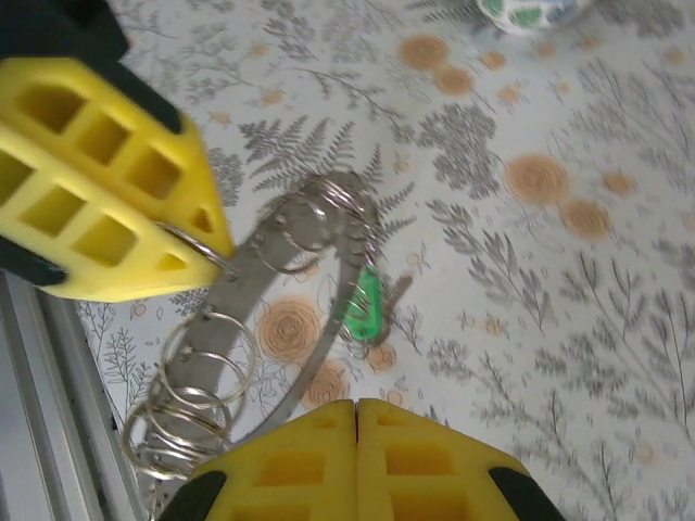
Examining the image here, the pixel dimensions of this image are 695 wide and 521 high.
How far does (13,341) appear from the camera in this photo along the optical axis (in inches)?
10.84

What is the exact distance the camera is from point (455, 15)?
1.195ft

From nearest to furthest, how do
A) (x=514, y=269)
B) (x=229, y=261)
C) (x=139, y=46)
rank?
(x=229, y=261) < (x=514, y=269) < (x=139, y=46)

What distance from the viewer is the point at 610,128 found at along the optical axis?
30.3cm

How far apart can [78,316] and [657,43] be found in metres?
0.47

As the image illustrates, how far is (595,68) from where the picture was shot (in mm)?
327

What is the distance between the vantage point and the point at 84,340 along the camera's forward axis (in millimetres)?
284

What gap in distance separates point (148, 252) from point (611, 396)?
0.800 feet

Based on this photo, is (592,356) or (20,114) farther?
(592,356)

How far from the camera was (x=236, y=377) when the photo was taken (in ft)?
0.82

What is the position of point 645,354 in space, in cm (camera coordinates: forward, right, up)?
(23.7, 16.7, -5.3)

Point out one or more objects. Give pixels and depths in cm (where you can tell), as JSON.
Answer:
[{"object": "green tag", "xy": [364, 304], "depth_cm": 24.6}, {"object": "keyring", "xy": [244, 293]}]

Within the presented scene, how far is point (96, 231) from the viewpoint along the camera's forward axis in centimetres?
9.5

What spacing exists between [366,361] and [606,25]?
0.34m

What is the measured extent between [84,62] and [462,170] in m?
0.25

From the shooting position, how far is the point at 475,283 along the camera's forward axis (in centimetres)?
26.3

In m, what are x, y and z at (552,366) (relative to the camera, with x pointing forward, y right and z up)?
(0.239, 0.114, -0.060)

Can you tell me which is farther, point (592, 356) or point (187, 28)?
point (187, 28)
